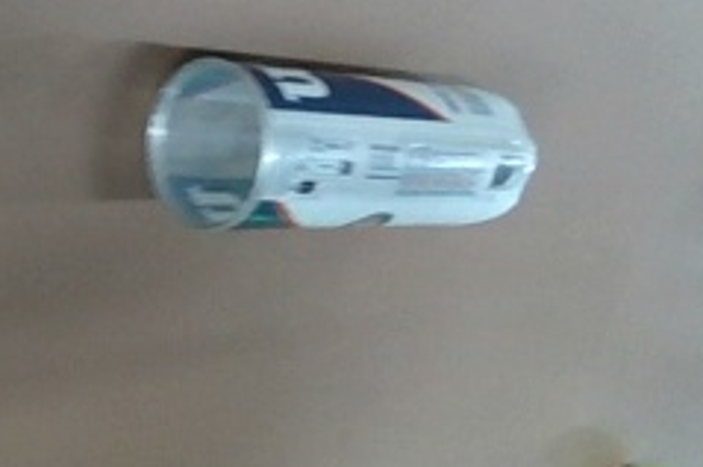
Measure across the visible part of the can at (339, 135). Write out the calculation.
Physical span ≈ 6.9 cm
Edge pixels: (339, 74), (339, 227)
Apparent span = 227 − 74 = 153 px
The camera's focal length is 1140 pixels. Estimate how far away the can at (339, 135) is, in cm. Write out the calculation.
Distance = focal length × physical span ÷ apparent span = 1140 × 6.9 ÷ 153 = 51.4 cm
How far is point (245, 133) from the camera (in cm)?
49.3
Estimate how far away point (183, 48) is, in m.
0.516
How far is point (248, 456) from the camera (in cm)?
67.7
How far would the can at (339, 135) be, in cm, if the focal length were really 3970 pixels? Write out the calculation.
Distance = focal length × physical span ÷ apparent span = 3970 × 6.9 ÷ 153 = 179.0 cm
